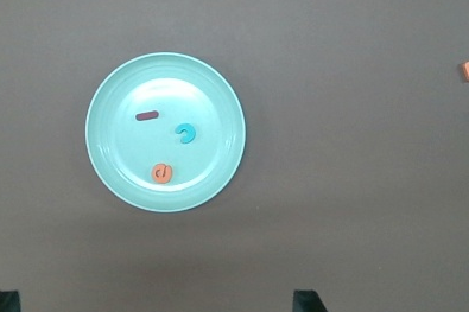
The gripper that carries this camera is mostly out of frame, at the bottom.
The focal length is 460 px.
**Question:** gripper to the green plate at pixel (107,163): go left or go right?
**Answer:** left

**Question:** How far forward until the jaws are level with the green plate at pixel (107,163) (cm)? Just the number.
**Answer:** 41.5

